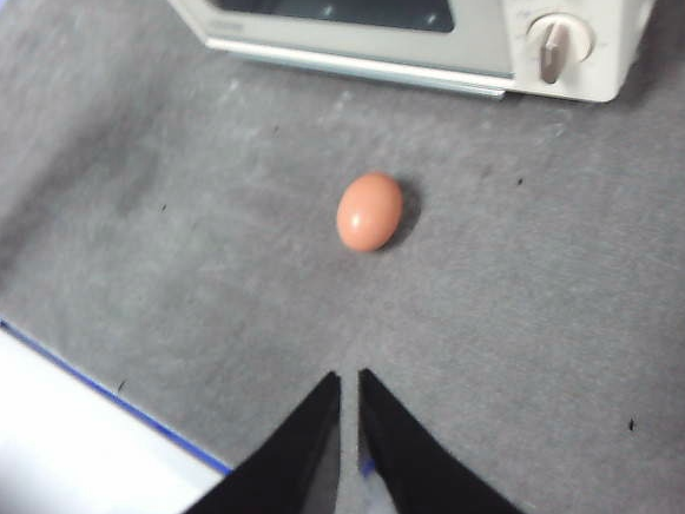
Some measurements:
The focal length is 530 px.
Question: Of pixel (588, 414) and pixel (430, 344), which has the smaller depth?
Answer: pixel (588, 414)

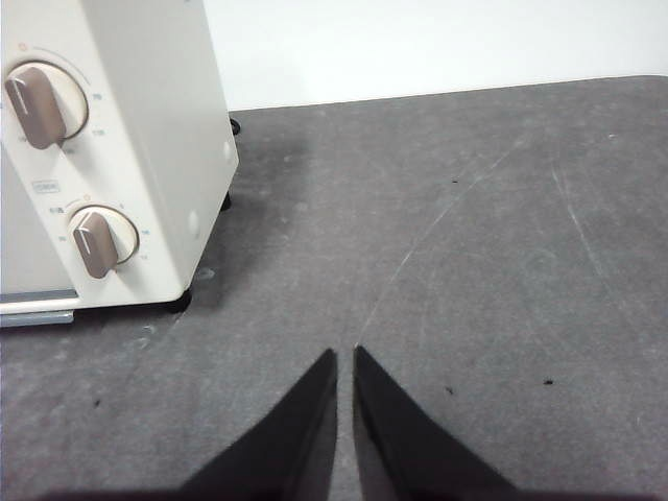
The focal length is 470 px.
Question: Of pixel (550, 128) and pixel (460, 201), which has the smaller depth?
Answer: pixel (460, 201)

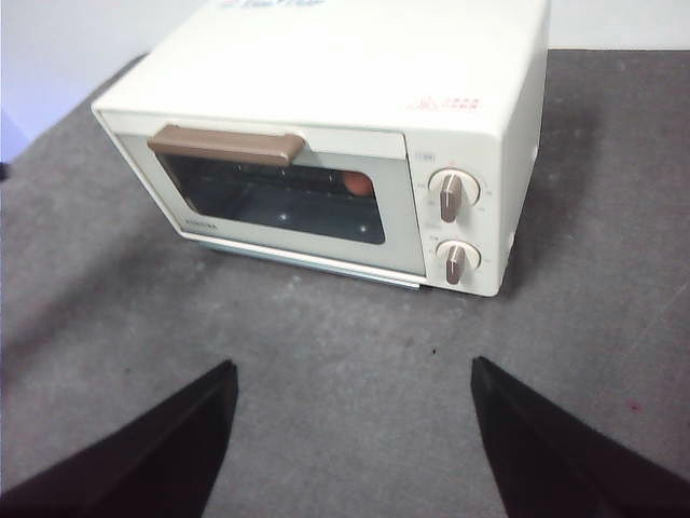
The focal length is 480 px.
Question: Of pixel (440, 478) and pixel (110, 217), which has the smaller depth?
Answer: pixel (440, 478)

